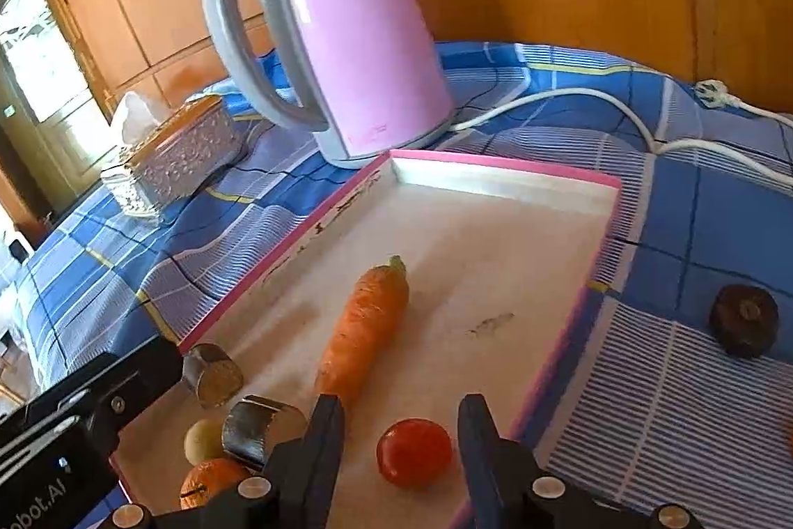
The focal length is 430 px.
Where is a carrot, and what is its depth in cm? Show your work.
Position in the image: (368, 322)
Opposite edges: (339, 316), (389, 340)
Apparent size = √((389 - 339)² + (340 - 316)²) = 55 px
Physical size ≈ 2.8 cm
Distance from the camera = focal length × physical size / apparent size = 430 × 2.8 / 55 = 21.9 cm
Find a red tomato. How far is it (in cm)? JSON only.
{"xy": [415, 448], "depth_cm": 15.8}
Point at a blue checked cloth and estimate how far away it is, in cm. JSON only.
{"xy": [643, 416], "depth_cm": 16.1}
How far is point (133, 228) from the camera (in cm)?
49.2
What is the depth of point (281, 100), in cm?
31.2
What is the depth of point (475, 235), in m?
0.268
